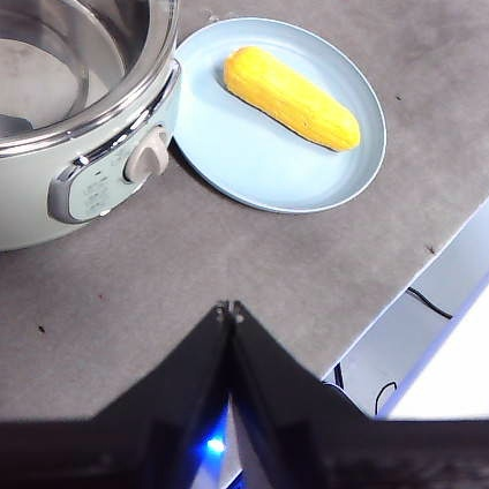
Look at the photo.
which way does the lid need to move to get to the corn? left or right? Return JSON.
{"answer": "right"}

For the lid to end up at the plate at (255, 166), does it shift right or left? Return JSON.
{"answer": "right"}

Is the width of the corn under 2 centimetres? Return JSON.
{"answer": false}

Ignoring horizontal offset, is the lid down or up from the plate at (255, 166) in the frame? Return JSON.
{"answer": "up"}

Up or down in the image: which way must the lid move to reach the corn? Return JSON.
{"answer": "down"}

